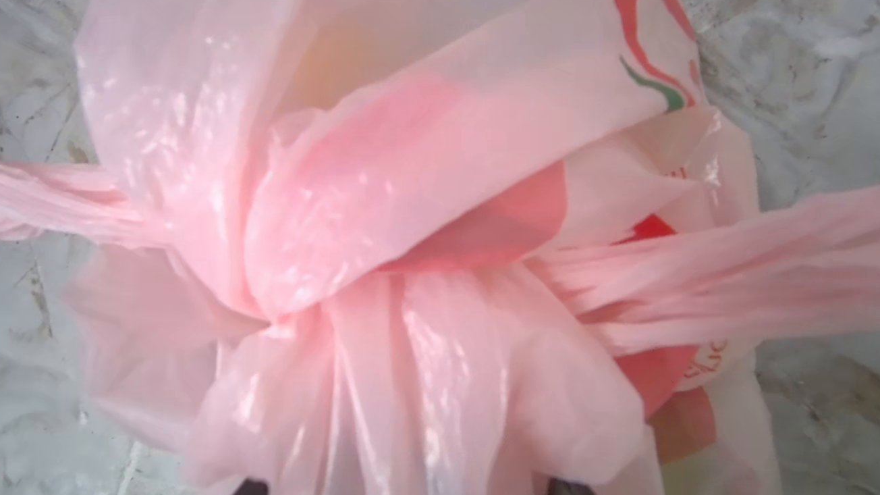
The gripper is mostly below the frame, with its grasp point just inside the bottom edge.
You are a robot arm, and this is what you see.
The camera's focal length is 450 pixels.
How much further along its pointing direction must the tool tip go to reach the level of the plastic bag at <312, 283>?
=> 0.6 cm.
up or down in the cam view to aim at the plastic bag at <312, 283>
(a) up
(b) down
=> (a) up
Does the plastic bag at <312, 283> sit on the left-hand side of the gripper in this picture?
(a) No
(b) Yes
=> (b) Yes
